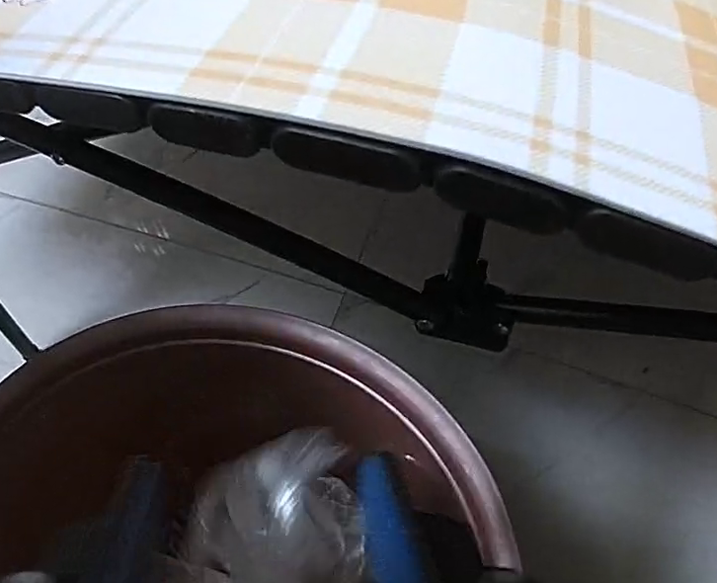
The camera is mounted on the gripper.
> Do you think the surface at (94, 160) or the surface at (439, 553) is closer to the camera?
The surface at (439, 553)
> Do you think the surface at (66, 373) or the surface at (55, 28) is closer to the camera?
The surface at (55, 28)
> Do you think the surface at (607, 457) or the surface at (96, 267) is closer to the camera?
The surface at (607, 457)
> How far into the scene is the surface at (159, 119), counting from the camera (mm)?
116 mm
